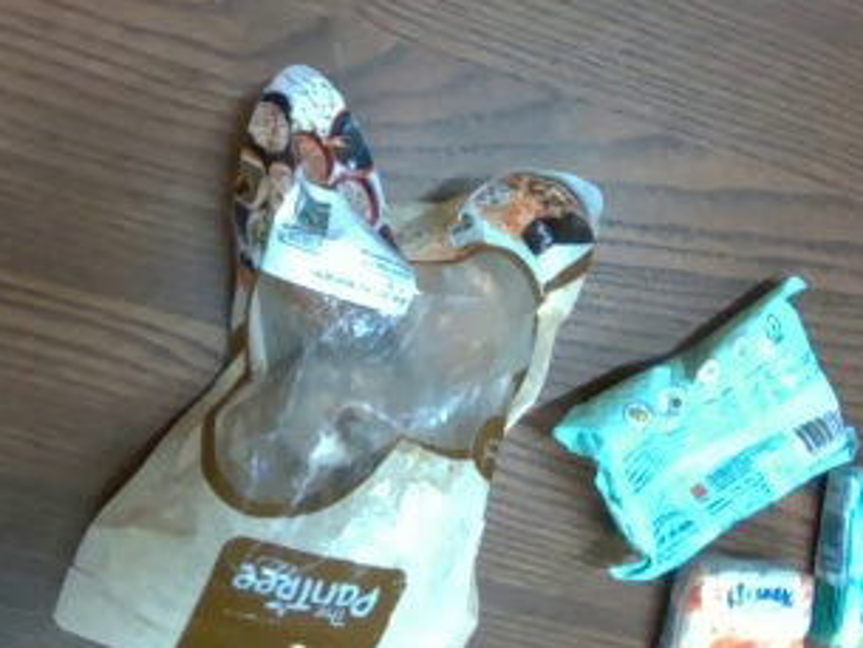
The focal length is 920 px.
The real width of the white barcode label seen at (x=323, y=253) is roughly 1.0 inches.
The distance between the lens and the teal packet seen at (x=714, y=431) is 13.9 inches.
The longest side of the white barcode label seen at (x=323, y=253) is approximately 1.8 inches.
